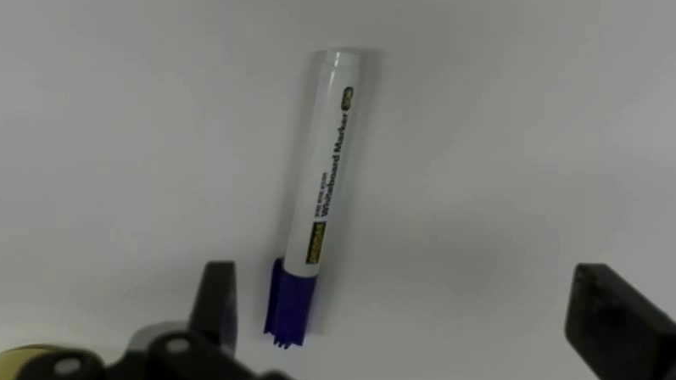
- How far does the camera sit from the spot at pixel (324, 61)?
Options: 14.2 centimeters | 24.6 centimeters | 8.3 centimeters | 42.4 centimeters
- 24.6 centimeters
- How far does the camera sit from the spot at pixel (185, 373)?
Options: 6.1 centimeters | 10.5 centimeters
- 10.5 centimeters
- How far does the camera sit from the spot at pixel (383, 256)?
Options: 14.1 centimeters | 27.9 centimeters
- 27.9 centimeters
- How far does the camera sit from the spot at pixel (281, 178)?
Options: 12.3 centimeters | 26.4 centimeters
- 26.4 centimeters
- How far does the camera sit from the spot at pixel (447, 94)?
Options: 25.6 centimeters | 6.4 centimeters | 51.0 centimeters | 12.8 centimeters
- 25.6 centimeters
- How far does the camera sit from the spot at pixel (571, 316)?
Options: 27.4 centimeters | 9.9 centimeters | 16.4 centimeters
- 16.4 centimeters
